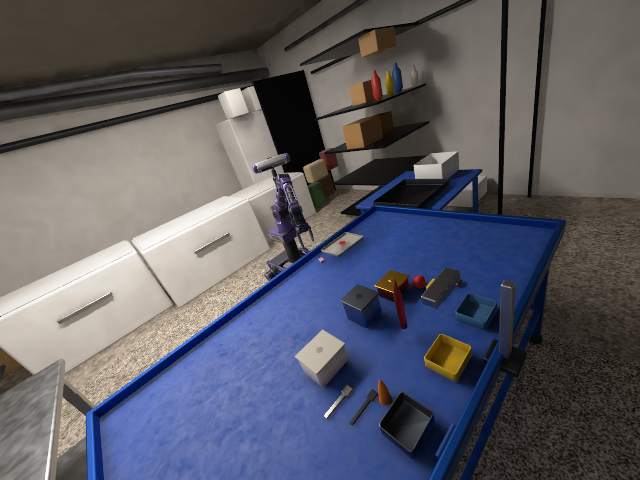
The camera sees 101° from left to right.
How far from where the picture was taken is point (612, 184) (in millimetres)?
2740

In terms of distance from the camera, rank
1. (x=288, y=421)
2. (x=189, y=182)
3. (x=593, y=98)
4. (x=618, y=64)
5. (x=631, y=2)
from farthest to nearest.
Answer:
(x=189, y=182) > (x=593, y=98) > (x=618, y=64) > (x=631, y=2) > (x=288, y=421)

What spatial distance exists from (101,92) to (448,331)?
523.0cm

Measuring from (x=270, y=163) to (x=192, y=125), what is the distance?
3.675 metres

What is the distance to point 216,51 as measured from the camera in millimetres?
4692

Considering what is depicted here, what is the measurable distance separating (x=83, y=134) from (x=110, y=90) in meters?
0.761

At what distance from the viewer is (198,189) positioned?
16.671ft

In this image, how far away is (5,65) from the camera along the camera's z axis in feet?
9.329

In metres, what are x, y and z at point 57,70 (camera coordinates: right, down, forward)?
(-3.348, -2.162, 3.375)

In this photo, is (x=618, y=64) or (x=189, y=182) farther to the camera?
(x=189, y=182)

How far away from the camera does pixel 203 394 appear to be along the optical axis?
1.099 metres

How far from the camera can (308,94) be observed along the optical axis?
490.4cm

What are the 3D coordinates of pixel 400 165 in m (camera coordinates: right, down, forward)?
(1.173, -1.085, 3.855)

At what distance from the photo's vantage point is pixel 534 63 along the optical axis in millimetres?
2698

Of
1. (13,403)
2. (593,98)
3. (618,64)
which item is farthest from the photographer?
(593,98)

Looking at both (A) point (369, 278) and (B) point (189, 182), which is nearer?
(A) point (369, 278)

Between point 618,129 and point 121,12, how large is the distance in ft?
16.115

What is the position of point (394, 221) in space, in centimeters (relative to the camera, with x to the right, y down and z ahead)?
(54.8, -13.6, 194.5)

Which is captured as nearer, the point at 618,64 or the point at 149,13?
the point at 618,64

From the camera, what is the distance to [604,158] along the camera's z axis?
2.687 m

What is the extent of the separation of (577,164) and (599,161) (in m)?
0.164

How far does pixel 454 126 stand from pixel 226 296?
3685 mm

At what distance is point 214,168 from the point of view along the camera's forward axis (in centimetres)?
521.2
